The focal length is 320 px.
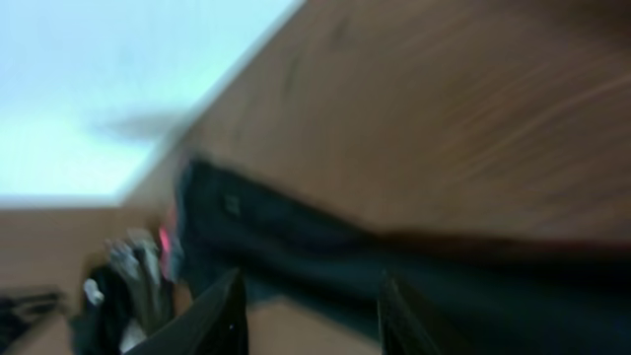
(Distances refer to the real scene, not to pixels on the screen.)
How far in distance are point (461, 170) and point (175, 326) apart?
21.7 centimetres

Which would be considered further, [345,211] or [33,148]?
[33,148]

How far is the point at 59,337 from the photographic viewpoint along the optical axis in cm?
73.7

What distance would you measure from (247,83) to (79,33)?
0.668ft

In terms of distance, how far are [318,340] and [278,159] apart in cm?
20.7

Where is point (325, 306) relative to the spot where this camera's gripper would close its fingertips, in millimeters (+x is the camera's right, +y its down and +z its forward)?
(14, 97, 230)

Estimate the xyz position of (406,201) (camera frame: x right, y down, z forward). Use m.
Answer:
(0.076, 0.021, 0.260)

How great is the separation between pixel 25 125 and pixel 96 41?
11.26 inches

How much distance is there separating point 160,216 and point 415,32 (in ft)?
2.21

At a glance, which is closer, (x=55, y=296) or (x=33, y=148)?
(x=55, y=296)

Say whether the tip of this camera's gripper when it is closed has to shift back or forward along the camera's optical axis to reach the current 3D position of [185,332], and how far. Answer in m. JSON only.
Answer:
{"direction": "back", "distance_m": 0.036}

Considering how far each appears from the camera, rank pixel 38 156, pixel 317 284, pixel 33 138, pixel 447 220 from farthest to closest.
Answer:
pixel 38 156, pixel 33 138, pixel 317 284, pixel 447 220

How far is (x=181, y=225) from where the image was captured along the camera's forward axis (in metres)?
0.56

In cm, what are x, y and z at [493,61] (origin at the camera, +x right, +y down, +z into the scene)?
(12.2, -7.7, 21.4)

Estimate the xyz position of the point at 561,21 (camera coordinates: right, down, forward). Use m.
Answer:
(0.147, -0.092, 0.187)

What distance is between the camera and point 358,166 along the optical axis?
30.0 centimetres

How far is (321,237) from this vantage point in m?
0.33

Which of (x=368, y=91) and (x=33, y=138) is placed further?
(x=33, y=138)

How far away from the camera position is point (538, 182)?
193mm

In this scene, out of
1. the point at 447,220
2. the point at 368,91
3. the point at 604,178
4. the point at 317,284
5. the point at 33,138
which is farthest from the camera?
the point at 33,138

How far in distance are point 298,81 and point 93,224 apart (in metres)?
0.90

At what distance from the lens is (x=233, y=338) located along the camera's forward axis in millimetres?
83

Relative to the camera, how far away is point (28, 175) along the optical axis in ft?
2.48

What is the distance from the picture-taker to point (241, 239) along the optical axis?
1.468 ft

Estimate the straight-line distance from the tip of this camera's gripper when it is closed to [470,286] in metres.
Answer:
0.17

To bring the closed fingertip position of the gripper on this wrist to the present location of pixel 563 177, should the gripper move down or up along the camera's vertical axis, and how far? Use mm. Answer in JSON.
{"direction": "up", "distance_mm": 34}

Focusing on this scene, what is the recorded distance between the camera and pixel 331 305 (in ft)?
1.04
